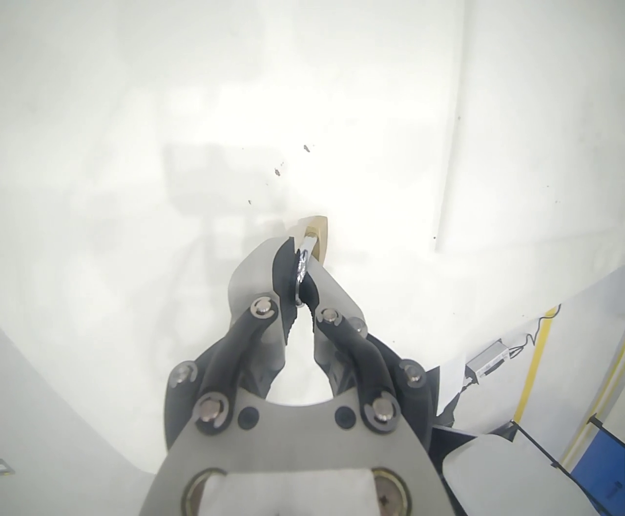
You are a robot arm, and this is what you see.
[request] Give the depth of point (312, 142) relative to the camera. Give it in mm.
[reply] about 142 millimetres
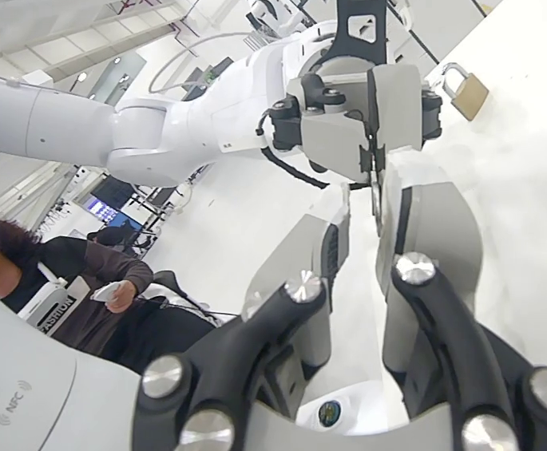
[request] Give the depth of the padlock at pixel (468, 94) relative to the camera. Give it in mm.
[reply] about 388 millimetres
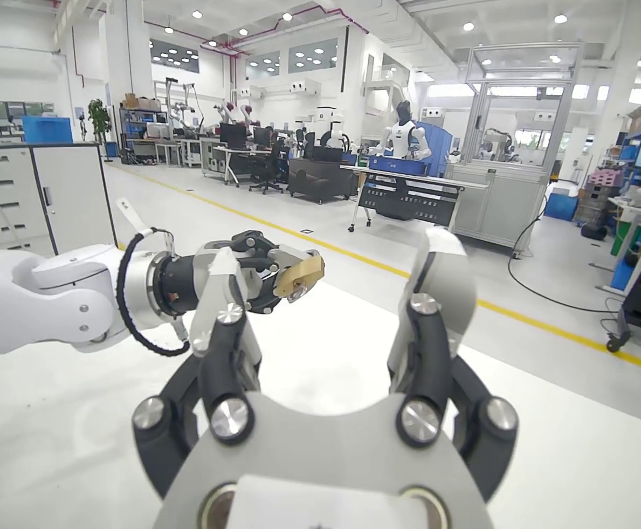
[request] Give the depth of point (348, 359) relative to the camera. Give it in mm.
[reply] about 446 millimetres
